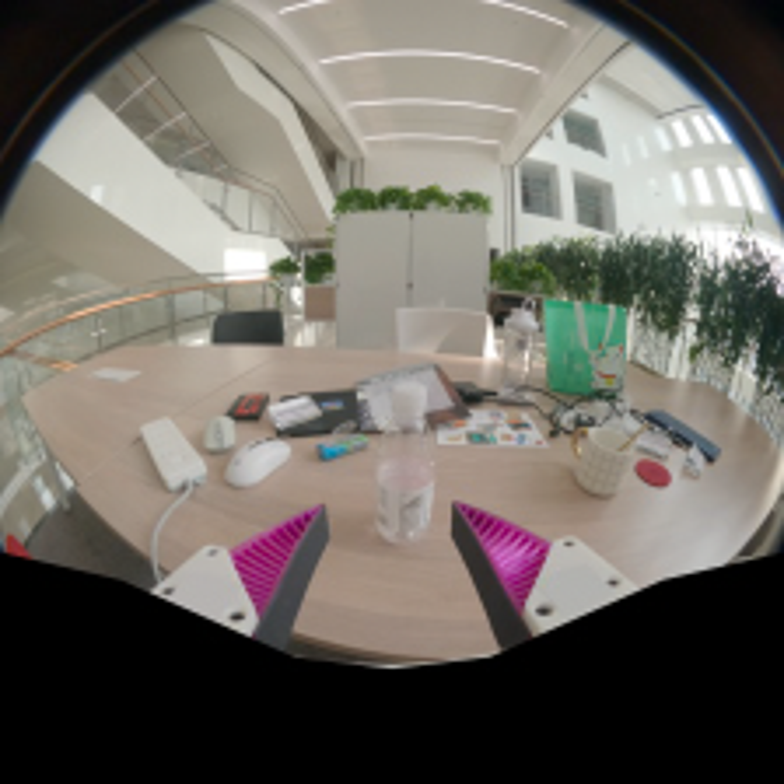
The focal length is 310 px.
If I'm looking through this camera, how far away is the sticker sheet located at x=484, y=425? 0.577 m.
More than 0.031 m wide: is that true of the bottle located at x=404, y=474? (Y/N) Y.
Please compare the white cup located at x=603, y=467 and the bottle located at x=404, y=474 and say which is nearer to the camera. The bottle.
